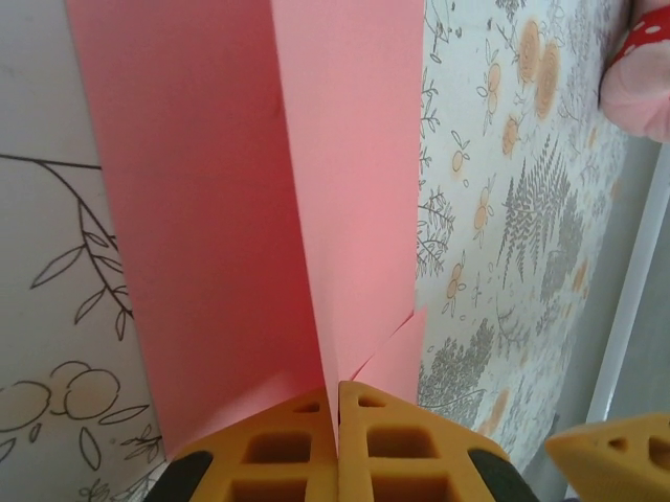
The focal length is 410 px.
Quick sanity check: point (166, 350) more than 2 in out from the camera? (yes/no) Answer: Yes
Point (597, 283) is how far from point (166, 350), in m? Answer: Approx. 0.740 m
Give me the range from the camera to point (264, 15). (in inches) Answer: Approx. 3.0 in
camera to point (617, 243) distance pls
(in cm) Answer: Approx. 64.7 cm
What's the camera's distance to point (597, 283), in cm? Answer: Approx. 65.7 cm
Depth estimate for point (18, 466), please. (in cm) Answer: Approx. 6.5 cm
